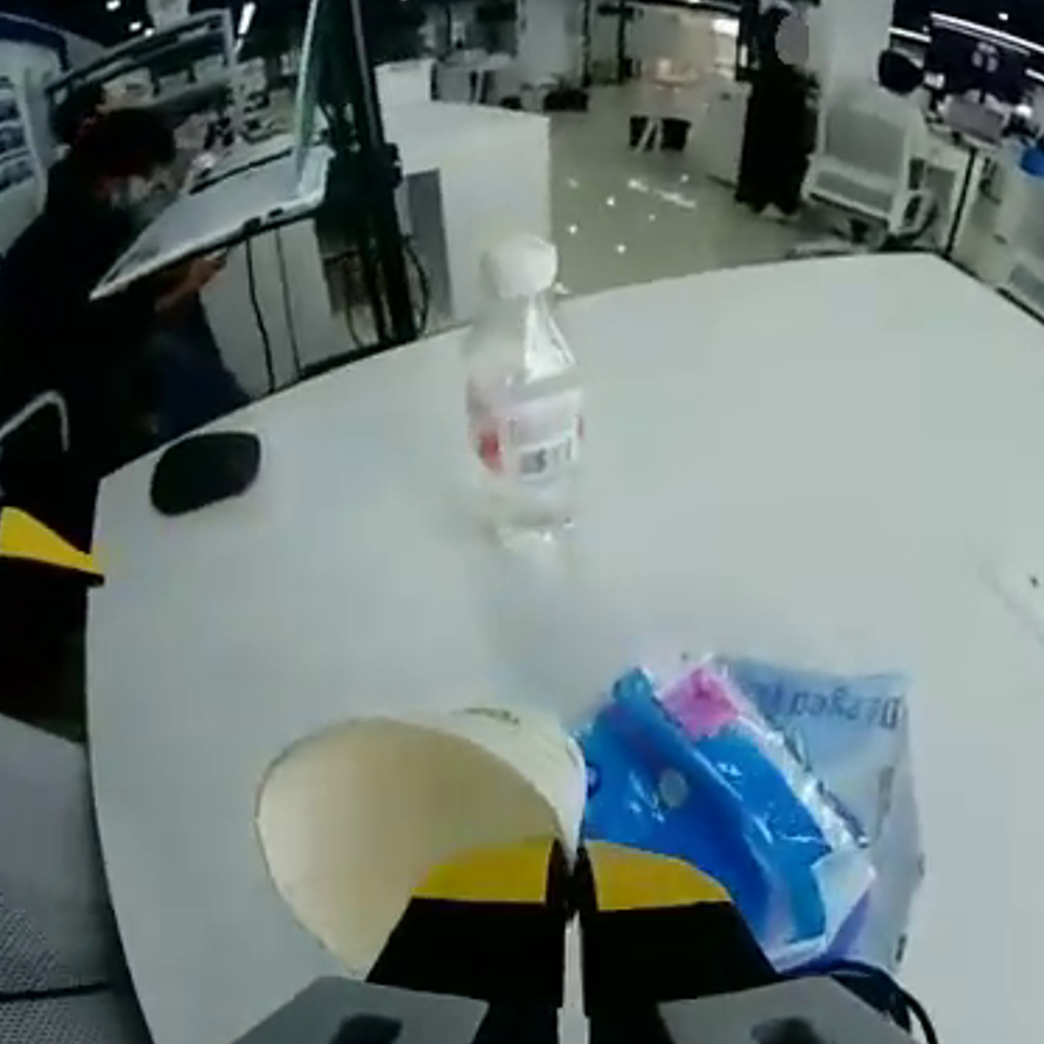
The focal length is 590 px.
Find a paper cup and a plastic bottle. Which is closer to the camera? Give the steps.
Paper cup: at (379, 799), depth ≈ 11.8 cm
Plastic bottle: at (522, 393), depth ≈ 25.6 cm
Depths: 11.8 < 25.6
Closer: paper cup
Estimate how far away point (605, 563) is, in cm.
34.2
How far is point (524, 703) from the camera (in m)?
0.29
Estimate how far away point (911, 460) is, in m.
0.41
